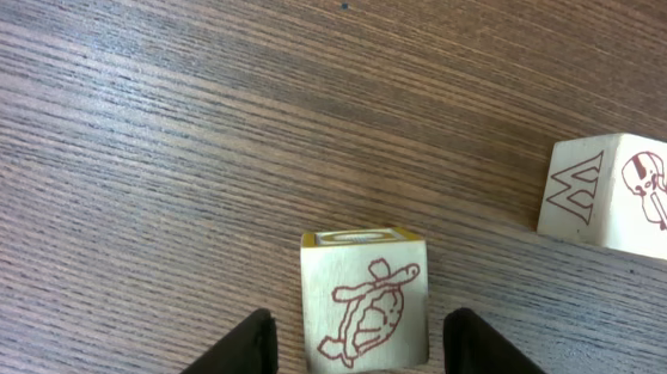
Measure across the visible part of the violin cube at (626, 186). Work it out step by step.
Actual size ≈ 3.0 cm
Endpoints: (613, 249), (637, 135)
Size in pixels = √((637 - 613)² + (249 - 135)²) = 116 px
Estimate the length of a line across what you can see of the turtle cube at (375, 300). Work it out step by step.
Actual size ≈ 2.9 cm
Endpoints: (302, 304), (425, 298)
Size in pixels = √((425 - 302)² + (304 - 298)²) = 123 px
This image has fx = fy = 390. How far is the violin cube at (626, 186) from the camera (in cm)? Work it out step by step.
Distance from the camera = focal length × actual size / size in pixels = 390 × 3.0 / 116 = 10.1 cm
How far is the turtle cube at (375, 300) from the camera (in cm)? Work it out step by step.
Distance from the camera = focal length × actual size / size in pixels = 390 × 2.9 / 123 = 9.2 cm
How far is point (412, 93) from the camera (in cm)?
12.4
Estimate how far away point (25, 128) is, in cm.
10.8
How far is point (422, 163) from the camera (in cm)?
12.5
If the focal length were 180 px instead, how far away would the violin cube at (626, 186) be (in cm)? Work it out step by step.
Distance from the camera = focal length × actual size / size in pixels = 180 × 3.0 / 116 = 4.7 cm
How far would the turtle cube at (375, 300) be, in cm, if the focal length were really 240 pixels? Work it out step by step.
Distance from the camera = focal length × actual size / size in pixels = 240 × 2.9 / 123 = 5.7 cm
